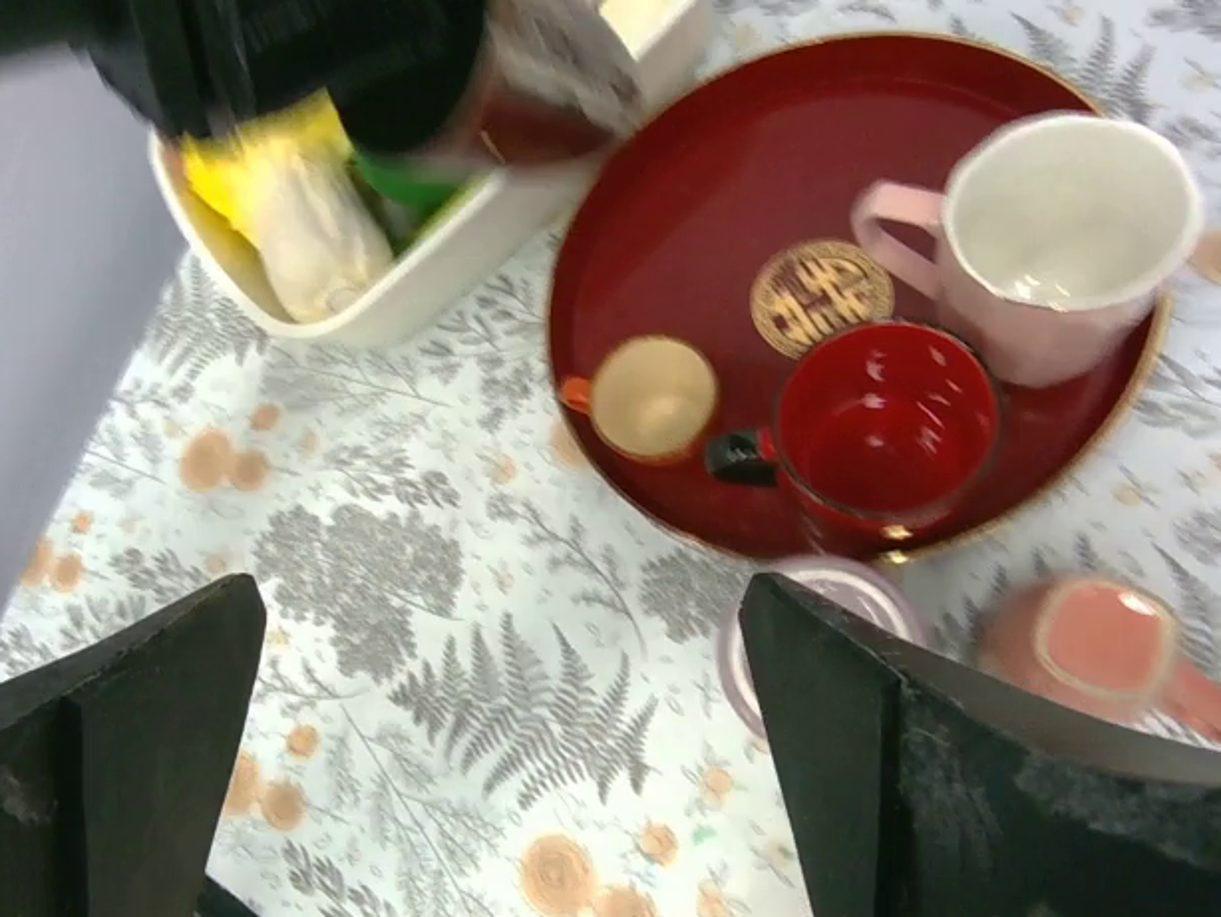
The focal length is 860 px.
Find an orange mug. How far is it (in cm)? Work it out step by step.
Pixel: (647, 398)
Edges: (604, 443), (695, 348)
Span in pixels = sqrt((695 - 604)^2 + (443 - 348)^2) = 132 px
Physical span ≈ 6.5 cm
Distance = focal length * physical span / span in pixels = 860 * 6.5 / 132 = 42.3 cm
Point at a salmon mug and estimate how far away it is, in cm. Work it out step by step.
Pixel: (1062, 219)
Edges: (970, 151), (1144, 317)
Span in pixels = sqrt((1144 - 970)^2 + (317 - 151)^2) = 240 px
Physical span ≈ 9.1 cm
Distance = focal length * physical span / span in pixels = 860 * 9.1 / 240 = 32.6 cm
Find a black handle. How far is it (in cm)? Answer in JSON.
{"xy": [734, 458], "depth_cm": 38.5}
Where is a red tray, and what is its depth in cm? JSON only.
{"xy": [728, 187], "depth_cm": 50.4}
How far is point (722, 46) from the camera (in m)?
0.534
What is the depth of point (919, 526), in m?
0.371
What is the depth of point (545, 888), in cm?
44.5
